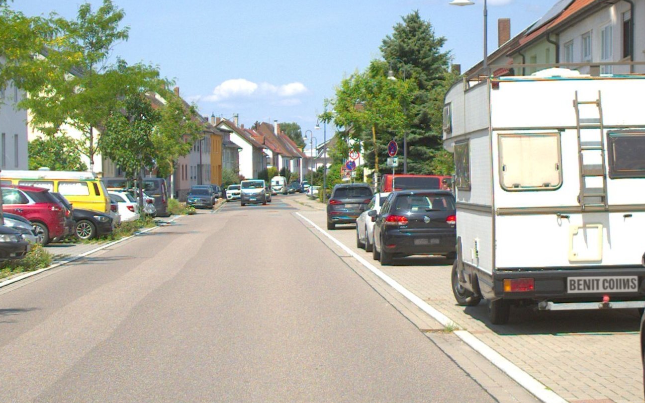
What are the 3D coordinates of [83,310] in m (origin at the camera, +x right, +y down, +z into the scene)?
(-2.95, 1.34, 20.98)

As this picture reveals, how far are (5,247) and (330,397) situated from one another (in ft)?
65.2

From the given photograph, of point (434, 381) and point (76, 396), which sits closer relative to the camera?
point (76, 396)

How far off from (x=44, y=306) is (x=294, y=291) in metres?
4.12

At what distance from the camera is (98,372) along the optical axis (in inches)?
553

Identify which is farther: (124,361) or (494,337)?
(494,337)

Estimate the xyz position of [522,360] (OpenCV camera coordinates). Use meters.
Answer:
(1.76, 1.38, 15.00)

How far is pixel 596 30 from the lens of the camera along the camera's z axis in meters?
54.2

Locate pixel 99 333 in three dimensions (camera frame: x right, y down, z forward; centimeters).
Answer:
(-233, 137, 1768)

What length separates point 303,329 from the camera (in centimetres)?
1831

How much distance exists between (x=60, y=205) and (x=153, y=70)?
1158 centimetres

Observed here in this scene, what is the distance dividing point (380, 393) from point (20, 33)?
21.6 m

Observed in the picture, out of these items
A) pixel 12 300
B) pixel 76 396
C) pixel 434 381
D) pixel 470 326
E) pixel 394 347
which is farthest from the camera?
pixel 12 300

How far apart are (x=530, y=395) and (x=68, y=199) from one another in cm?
3295

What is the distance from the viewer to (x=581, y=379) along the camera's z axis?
13.5 meters

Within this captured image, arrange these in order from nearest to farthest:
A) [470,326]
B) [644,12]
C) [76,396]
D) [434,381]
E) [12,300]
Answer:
[76,396]
[434,381]
[470,326]
[12,300]
[644,12]

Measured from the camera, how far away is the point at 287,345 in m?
16.4

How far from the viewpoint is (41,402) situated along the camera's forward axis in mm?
12129

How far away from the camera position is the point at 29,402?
12.1 m

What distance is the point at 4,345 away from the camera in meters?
16.6

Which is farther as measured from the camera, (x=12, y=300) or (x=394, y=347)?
(x=12, y=300)

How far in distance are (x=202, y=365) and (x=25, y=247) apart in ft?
57.6

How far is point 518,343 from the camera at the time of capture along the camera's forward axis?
16.5m
